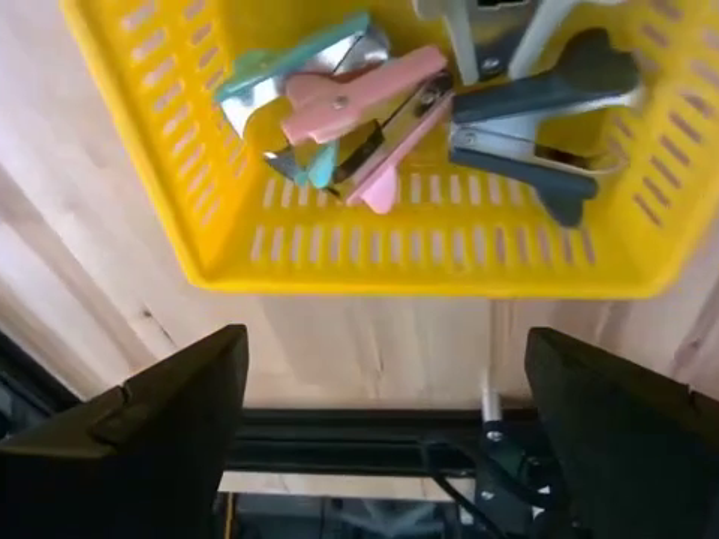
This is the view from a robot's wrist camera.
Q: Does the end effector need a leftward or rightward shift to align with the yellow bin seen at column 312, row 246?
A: Left
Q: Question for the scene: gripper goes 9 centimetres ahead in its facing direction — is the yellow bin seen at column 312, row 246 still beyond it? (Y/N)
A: N
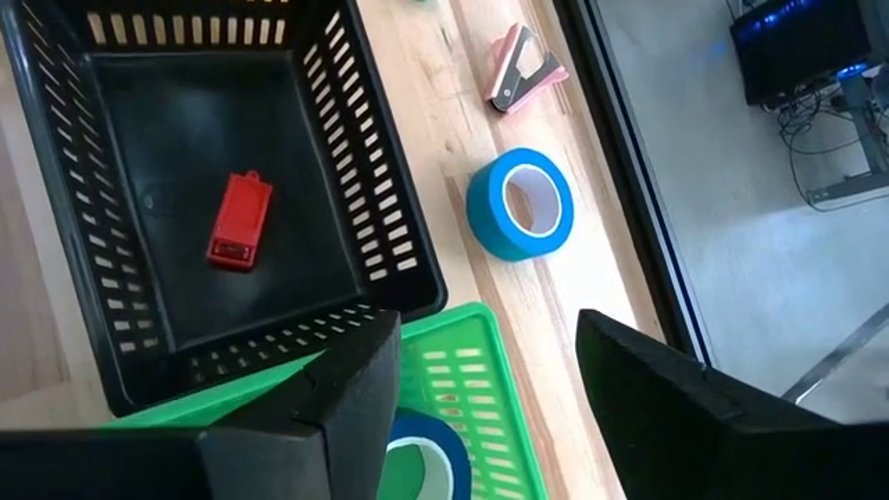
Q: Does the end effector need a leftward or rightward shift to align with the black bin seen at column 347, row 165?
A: Left
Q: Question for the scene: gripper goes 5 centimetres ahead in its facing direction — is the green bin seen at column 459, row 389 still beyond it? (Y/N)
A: Y
